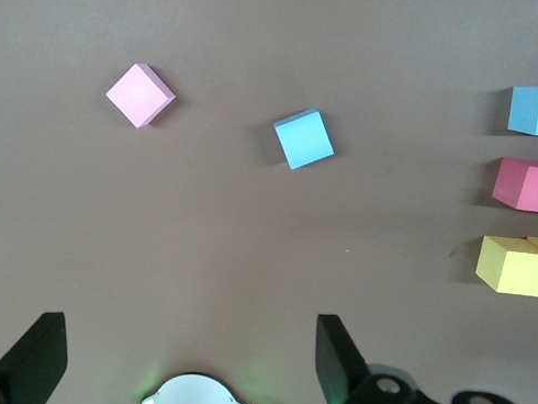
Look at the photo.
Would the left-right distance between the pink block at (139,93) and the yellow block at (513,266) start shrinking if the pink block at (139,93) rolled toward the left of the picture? no
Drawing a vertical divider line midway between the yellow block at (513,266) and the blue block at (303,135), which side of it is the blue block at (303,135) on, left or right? left
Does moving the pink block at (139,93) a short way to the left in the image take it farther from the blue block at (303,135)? yes
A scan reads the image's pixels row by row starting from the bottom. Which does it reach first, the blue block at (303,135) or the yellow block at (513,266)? the yellow block
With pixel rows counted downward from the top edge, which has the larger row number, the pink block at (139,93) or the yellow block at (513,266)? the yellow block
